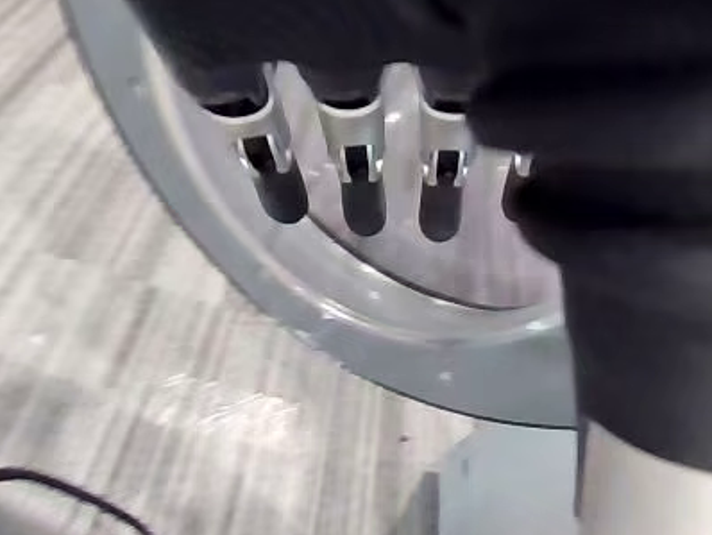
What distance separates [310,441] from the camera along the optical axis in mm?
582

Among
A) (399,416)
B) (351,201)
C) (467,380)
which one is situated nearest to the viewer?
(351,201)

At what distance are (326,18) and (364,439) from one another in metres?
0.588

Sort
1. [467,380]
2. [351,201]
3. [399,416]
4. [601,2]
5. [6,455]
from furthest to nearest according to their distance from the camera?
[399,416]
[6,455]
[467,380]
[351,201]
[601,2]

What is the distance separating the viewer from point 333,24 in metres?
0.076

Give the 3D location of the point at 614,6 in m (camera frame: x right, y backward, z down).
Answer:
(0.024, -0.051, -0.025)

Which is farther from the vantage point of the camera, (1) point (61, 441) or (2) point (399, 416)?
(2) point (399, 416)

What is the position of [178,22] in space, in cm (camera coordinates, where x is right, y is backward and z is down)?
(-2.6, -8.5, -3.6)

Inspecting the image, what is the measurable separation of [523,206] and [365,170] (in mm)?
119

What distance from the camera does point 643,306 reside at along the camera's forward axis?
62mm

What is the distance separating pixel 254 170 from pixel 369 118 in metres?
0.043

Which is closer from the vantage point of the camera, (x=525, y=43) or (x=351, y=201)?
(x=525, y=43)

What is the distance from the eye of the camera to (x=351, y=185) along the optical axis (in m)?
0.197

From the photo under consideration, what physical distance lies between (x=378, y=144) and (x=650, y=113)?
0.128 m

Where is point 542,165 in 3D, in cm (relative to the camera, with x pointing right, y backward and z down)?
(2.3, -6.5, -1.2)

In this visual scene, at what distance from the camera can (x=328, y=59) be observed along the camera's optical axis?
0.272ft

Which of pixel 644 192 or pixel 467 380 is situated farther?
pixel 467 380

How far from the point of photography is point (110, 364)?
0.532 m

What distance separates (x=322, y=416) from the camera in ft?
2.000

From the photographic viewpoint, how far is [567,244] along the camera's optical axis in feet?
0.215

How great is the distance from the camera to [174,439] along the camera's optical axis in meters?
0.516
